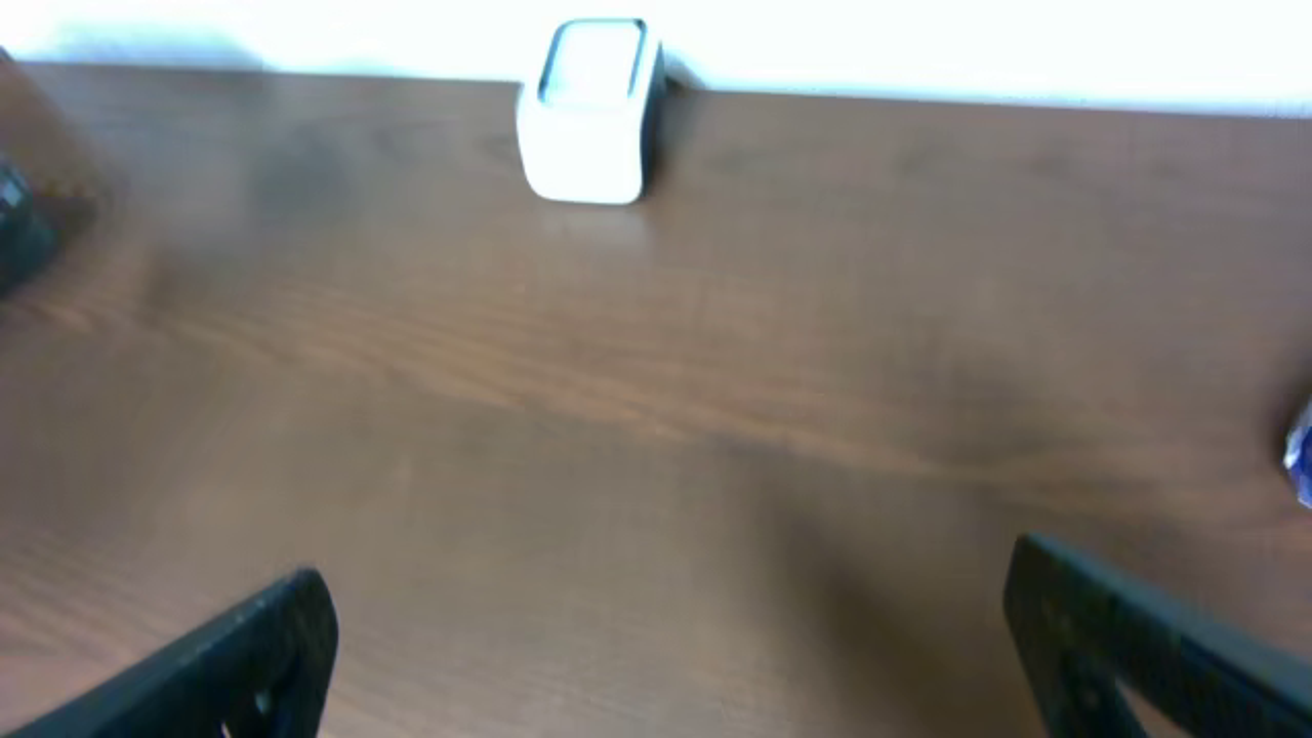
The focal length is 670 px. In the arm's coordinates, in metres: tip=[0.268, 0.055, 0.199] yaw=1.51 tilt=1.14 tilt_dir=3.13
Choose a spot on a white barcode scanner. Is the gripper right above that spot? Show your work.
White barcode scanner: at (589, 99)
Spot straight below the gripper: below the picture
Offset right in the picture ~ -0.058 m
Offset up in the picture ~ 0.393 m
Picture right, in the arm's axes = (cos(yaw), sin(yaw)) = (cos(1.51), sin(1.51)) = (0.061, 0.998)
Picture up, in the arm's axes = (-sin(yaw), cos(yaw)) = (-0.998, 0.061)
Move = offset right * picture right + offset up * picture up = -0.058 * (0.061, 0.998) + 0.393 * (-0.998, 0.061) = (-0.396, -0.034) m
Target = tip + move = (0.268, 0.055) + (-0.396, -0.034) = (-0.128, 0.021) m
Length of the move = sqrt((-0.396)**2 + (-0.034)**2) = 0.397 m
Lined up (within 0.02 m)? 0.397 >= 0.02, so no
